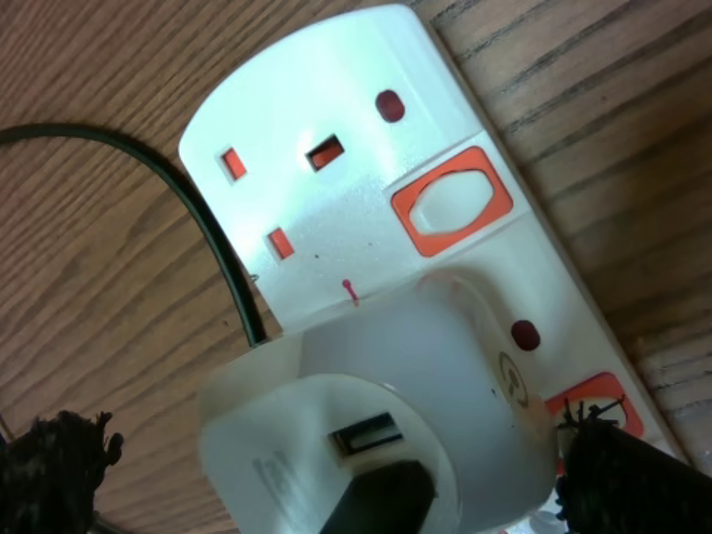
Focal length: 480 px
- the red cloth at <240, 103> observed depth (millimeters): Not in frame
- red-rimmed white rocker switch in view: Yes
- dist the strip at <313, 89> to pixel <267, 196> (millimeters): 27
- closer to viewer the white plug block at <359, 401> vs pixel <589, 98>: white plug block at <359, 401>
